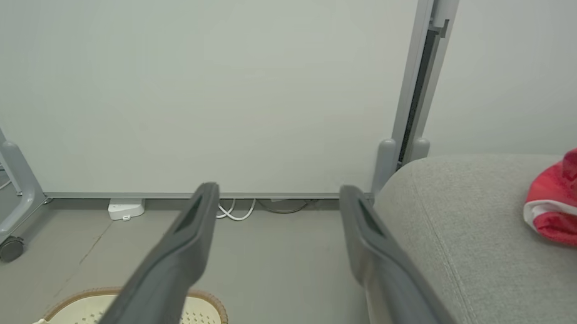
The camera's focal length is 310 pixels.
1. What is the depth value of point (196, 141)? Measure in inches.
29
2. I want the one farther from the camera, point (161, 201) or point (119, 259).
point (161, 201)
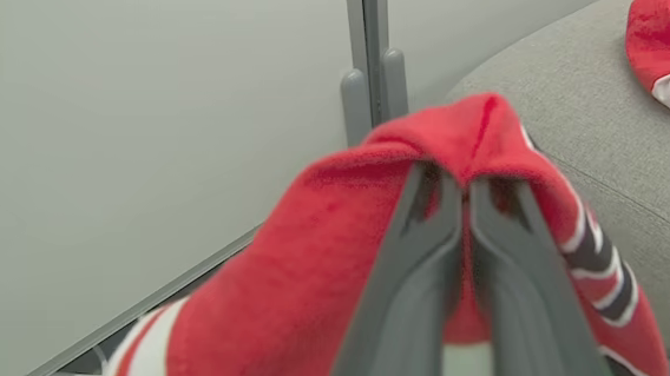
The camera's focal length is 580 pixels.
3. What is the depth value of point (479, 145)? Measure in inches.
3
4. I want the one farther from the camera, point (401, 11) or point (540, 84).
point (401, 11)
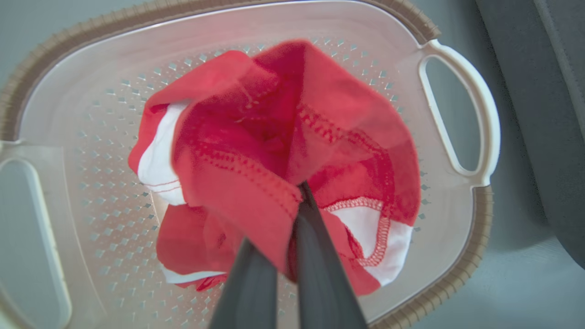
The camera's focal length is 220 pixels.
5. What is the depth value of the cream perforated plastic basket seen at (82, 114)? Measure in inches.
6
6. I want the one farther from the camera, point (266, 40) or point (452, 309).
point (452, 309)
